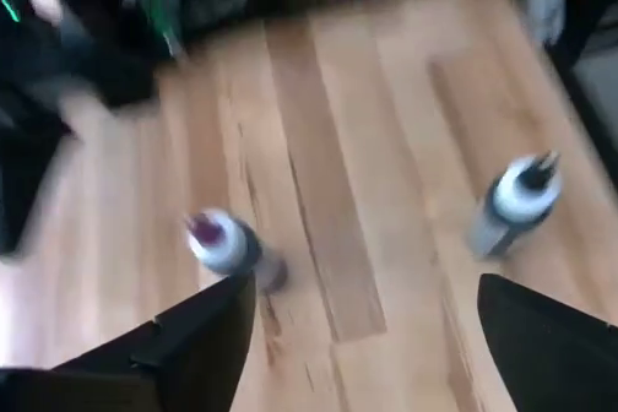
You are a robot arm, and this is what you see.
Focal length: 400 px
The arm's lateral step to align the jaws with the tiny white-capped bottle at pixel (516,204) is 8.1 centimeters to the right.
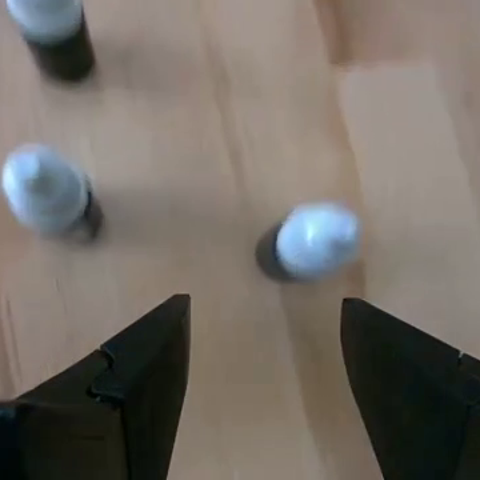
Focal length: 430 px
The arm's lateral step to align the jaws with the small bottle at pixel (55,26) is 5.7 centimeters to the left.
